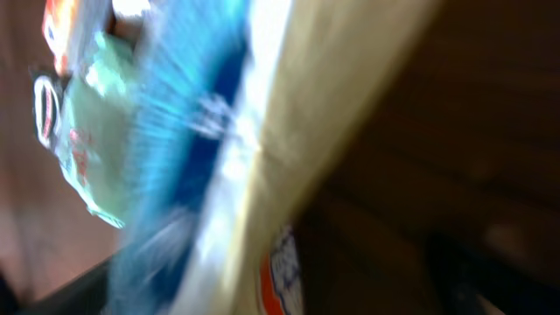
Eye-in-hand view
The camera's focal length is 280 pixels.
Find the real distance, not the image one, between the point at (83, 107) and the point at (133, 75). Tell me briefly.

32 mm

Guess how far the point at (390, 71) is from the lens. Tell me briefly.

Depth: 98 mm.

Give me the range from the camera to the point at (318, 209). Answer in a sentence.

Its depth is about 120 mm.

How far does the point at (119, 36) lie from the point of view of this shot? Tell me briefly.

Roughly 196 mm from the viewpoint.

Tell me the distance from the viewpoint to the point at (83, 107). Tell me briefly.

Roughly 155 mm from the viewpoint.

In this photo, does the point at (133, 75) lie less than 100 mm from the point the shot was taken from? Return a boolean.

False

